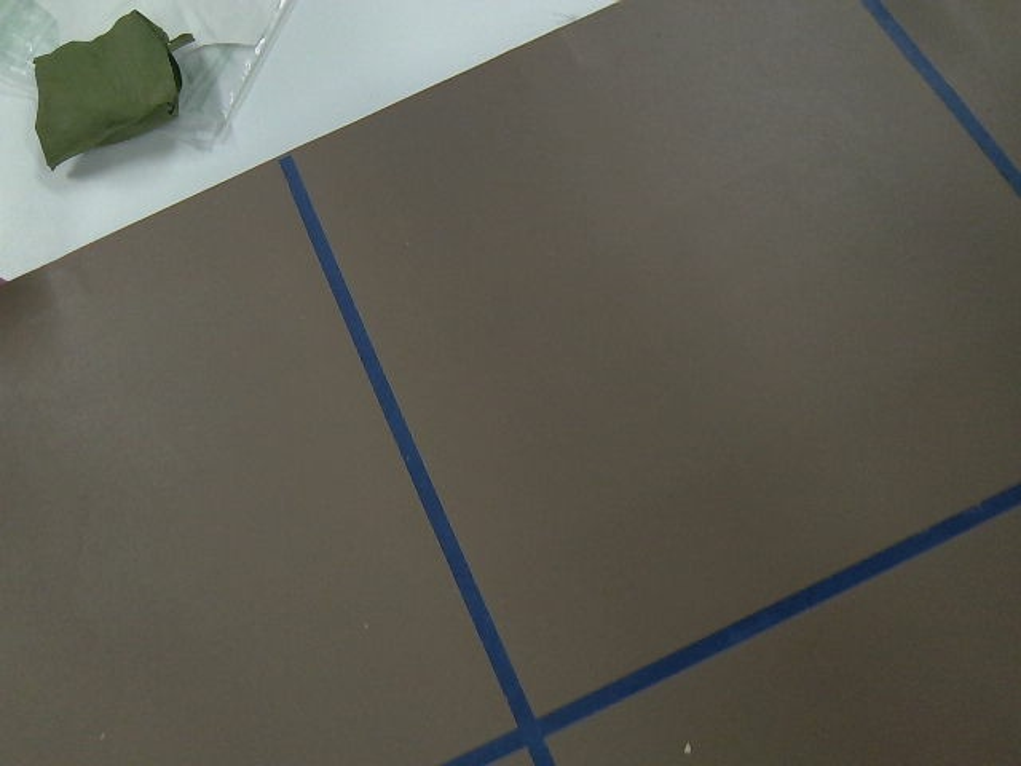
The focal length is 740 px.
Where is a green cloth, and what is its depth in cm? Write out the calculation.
Pixel: (104, 88)
Edge pixels: (36, 120), (173, 55)
Size in the image = sqrt((173 - 36)^2 + (120 - 55)^2) = 152 px
Real size: about 12.4 cm
Depth = focal length * real size / size in the image = 740 * 12.4 / 152 = 60.4 cm
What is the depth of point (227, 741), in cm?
39.7
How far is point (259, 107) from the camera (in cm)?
58.5
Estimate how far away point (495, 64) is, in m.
0.509
